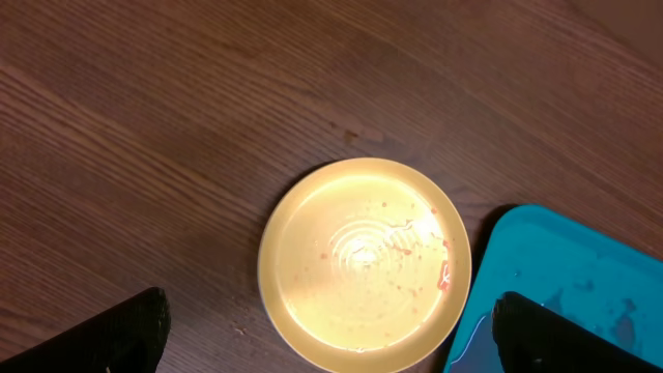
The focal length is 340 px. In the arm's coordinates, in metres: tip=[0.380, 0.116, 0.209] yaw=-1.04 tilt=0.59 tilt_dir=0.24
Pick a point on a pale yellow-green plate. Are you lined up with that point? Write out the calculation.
Pale yellow-green plate: pixel (363, 263)
Spot straight below the gripper: (288, 249)
Gap right in the image ≈ 0.067 m
Gap up in the image ≈ -0.014 m
Image right, in the arm's axes = (cos(yaw), sin(yaw)) = (cos(-1.04), sin(-1.04)) = (0.506, -0.862)
Image up, in the arm's axes = (-sin(yaw), cos(yaw)) = (0.862, 0.506)
Move = gap right * image right + gap up * image up = 0.067 * (0.506, -0.862) + (-0.014) * (0.862, 0.506) = (0.022, -0.065) m
Goal = tip + move = (0.380, 0.116) + (0.022, -0.065) = (0.402, 0.051) m
Length of the move = sqrt(0.022^2 + (-0.065)^2) = 0.069 m
Lined up (within 0.02 m)? 0.069 >= 0.02, so no
